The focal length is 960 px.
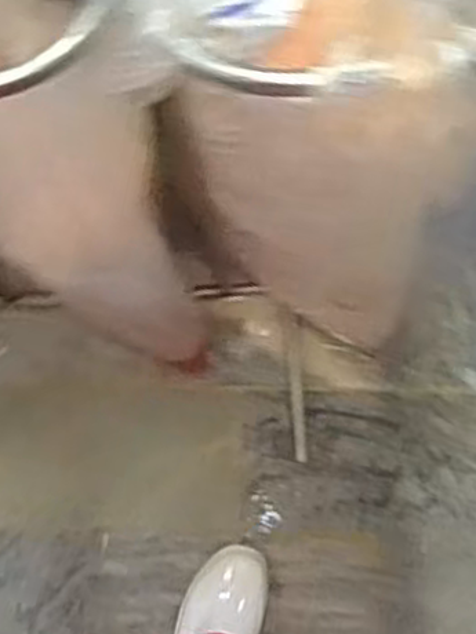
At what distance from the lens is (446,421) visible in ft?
4.64

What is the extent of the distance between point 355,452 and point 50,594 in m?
0.47

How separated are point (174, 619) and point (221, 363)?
1.163ft

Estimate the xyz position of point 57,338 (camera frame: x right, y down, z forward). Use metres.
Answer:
(-0.265, 0.031, 1.422)

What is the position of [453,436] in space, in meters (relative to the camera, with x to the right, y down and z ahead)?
(0.308, 0.169, 1.417)

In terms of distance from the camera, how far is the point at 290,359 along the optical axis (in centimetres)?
142.1

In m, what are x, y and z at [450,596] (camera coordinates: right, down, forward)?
(0.294, 0.384, 1.397)

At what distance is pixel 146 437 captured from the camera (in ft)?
4.76

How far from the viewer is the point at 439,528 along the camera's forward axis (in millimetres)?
1407

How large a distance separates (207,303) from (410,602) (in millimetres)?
502

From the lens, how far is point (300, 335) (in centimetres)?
141.9

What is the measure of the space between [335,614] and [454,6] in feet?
3.00

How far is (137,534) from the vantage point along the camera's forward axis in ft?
4.66

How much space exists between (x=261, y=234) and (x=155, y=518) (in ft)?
1.44

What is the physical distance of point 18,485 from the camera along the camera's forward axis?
1437 mm

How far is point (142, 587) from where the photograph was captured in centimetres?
138.3

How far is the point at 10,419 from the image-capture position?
1427 millimetres

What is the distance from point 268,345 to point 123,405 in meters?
0.23
